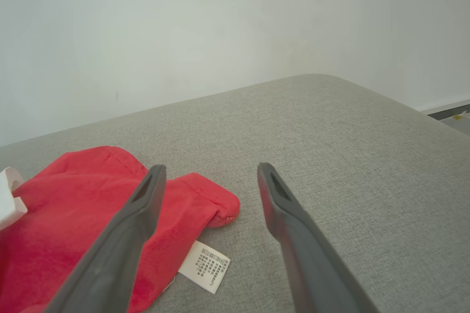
Measured from the camera, the garment seen at (74, 212) is 0.19 m away.
The width of the label seen at (204, 265) is 0.03 m.
The label seen at (204, 265) sits 0.17 m from the camera.
